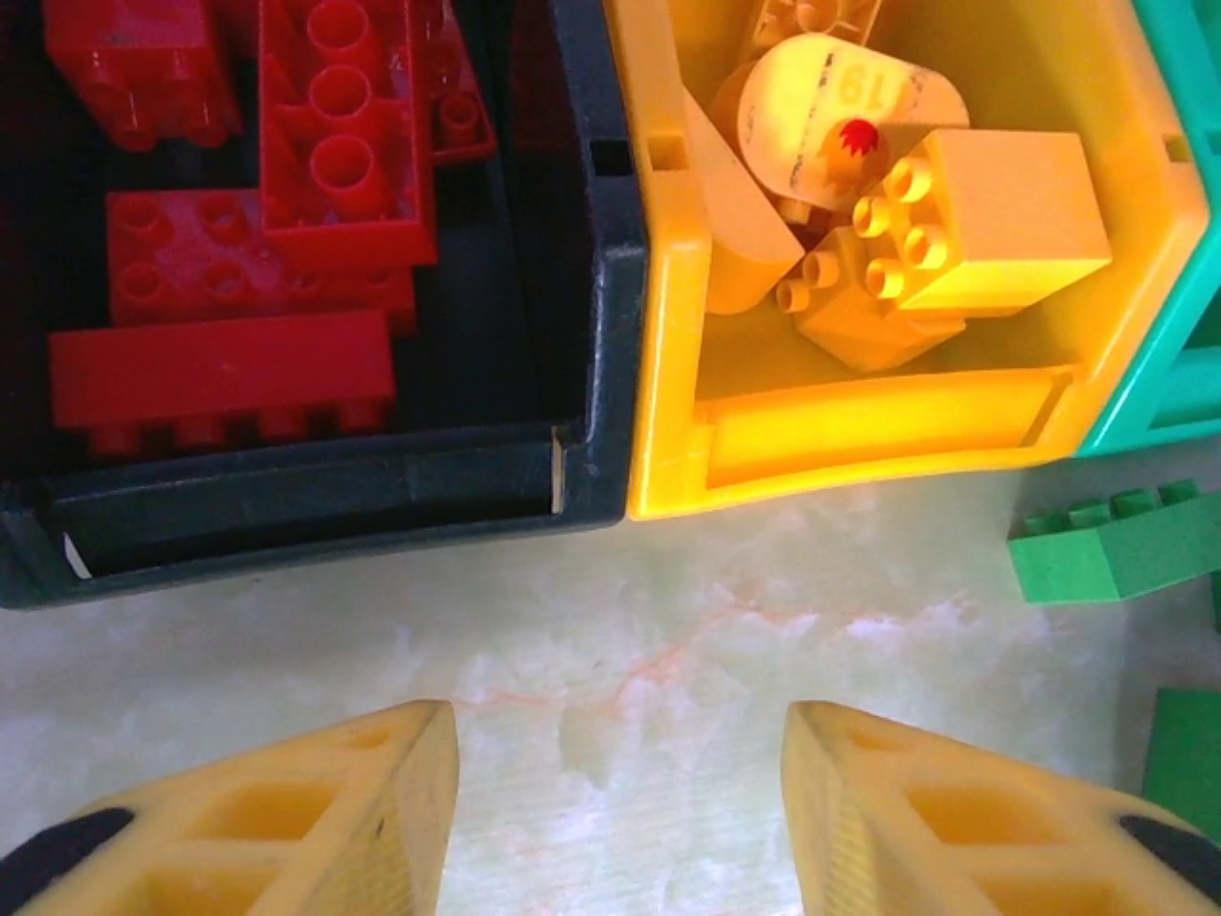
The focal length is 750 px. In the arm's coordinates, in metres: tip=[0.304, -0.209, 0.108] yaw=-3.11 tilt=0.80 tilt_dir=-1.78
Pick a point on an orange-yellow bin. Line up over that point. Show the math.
Orange-yellow bin: at (752, 415)
Spot straight below the gripper: (529, 674)
Error right in the image ≈ 0.039 m
Error up in the image ≈ 0.055 m
Image right, in the arm's axes = (cos(yaw), sin(yaw)) = (cos(-3.11), sin(-3.11)) = (-1.000, -0.032)
Image up, in the arm's axes = (-sin(yaw), cos(yaw)) = (0.032, -1.000)
Move = error right · image right + error up · image up = 0.039 · (-1.000, -0.032) + 0.055 · (0.032, -1.000) = (-0.037, -0.056) m
Target = tip + move = (0.304, -0.209) + (-0.037, -0.056) = (0.267, -0.265) m
Length of the move = √((-0.037)² + (-0.056)²) = 0.067 m
Already lined up (within 0.02 m)? 0.067 ≥ 0.02, so no
